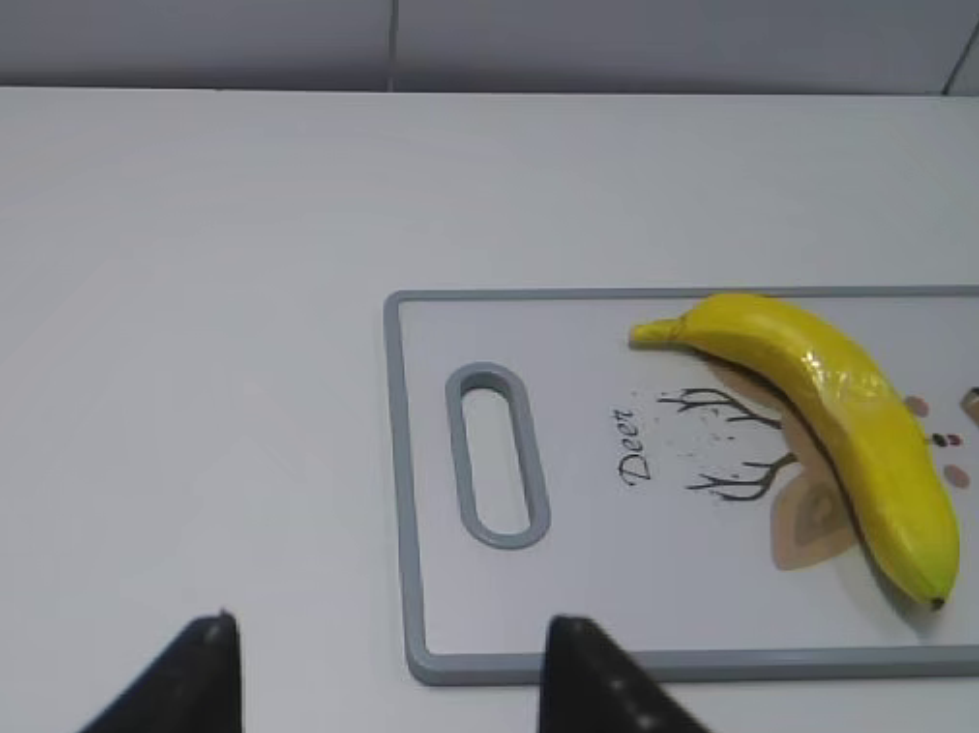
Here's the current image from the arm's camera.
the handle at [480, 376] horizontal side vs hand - right
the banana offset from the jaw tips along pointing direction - 12.7 inches
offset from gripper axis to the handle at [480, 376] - right: 2.0 inches and down: 2.7 inches
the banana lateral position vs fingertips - right: 8.1 inches
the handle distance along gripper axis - 14.4 inches
